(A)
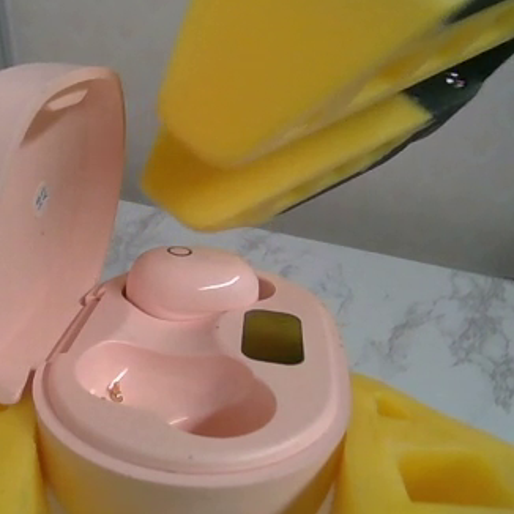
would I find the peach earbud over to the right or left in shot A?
Left.
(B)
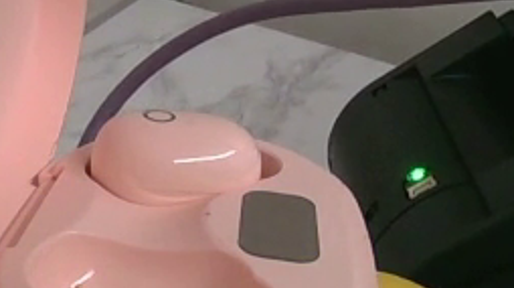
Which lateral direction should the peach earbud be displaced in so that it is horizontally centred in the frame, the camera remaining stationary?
Right.
